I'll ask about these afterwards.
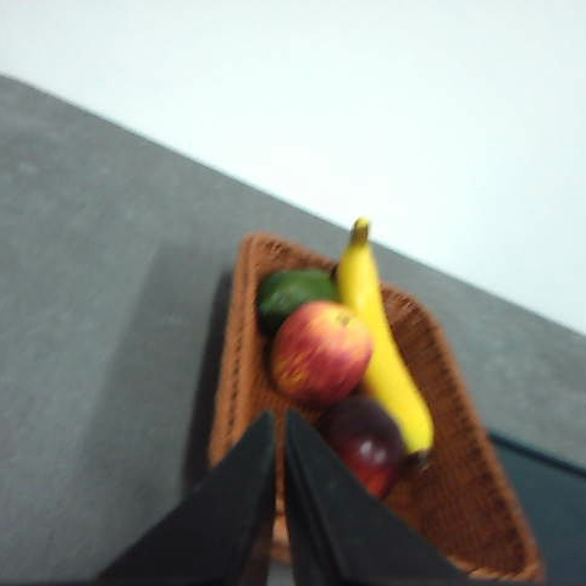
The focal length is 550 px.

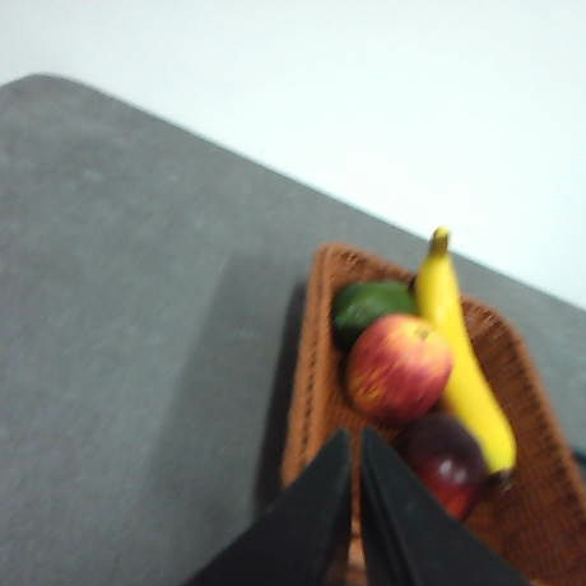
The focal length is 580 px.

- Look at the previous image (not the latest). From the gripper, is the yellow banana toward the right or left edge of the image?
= right
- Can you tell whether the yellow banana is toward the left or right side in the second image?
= right
